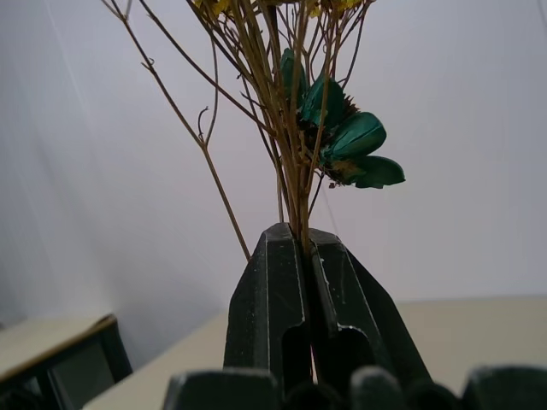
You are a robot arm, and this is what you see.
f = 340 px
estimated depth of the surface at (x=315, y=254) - 7.5 cm
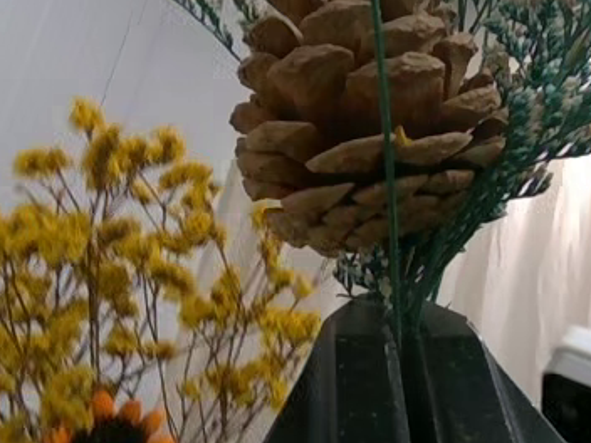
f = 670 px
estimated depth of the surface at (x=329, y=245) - 9.7 cm
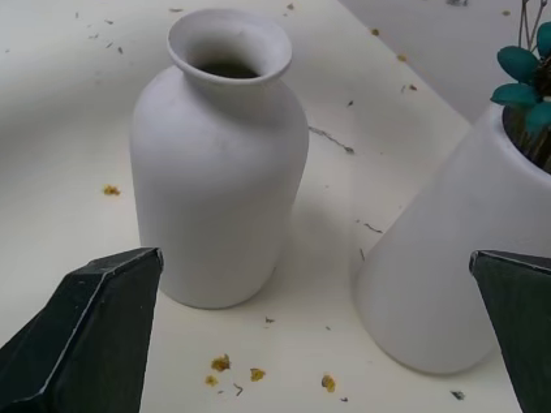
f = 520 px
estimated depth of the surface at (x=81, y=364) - 6.4 cm
